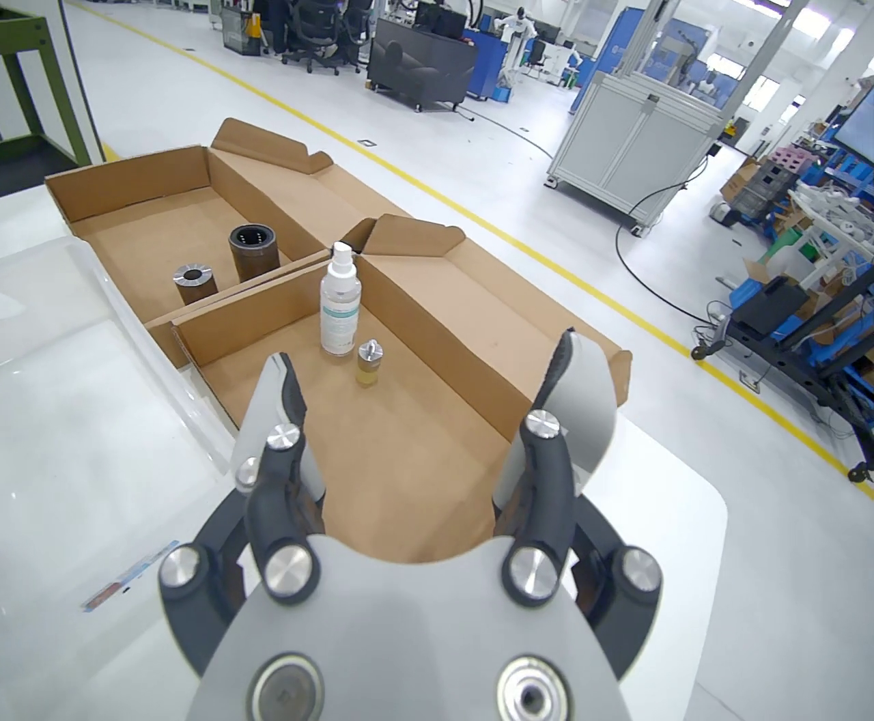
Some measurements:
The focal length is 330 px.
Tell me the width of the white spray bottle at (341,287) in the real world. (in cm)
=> Maybe 3.8 centimeters.
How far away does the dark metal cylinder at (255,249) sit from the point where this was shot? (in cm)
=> 36.2 centimeters or so.
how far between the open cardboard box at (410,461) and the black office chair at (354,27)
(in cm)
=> Estimated: 471.2 centimeters.
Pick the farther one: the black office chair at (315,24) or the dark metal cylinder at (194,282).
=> The more distant is the black office chair.
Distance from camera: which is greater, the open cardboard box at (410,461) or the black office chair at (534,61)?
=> The black office chair.
